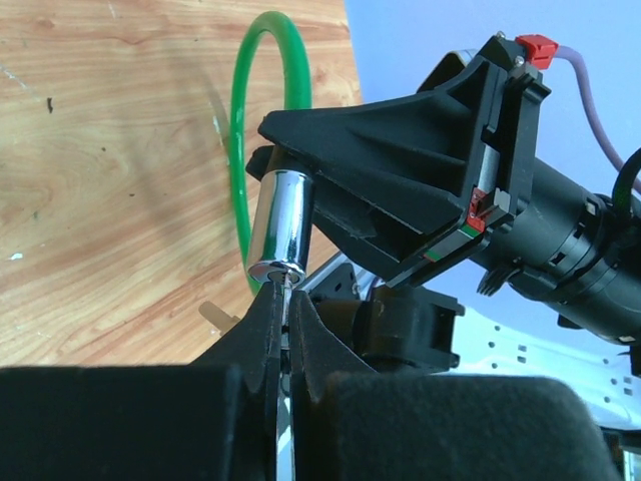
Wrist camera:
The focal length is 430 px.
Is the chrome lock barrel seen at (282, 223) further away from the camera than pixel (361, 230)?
No.
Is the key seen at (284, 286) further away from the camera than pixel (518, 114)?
No.
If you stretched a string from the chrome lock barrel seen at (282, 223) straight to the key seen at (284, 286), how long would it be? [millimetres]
Approx. 23 millimetres.
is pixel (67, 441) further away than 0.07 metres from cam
No.
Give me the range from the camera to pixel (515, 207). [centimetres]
Approx. 16.4 centimetres.
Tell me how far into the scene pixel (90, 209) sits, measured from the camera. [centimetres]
Approx. 26.9 centimetres.
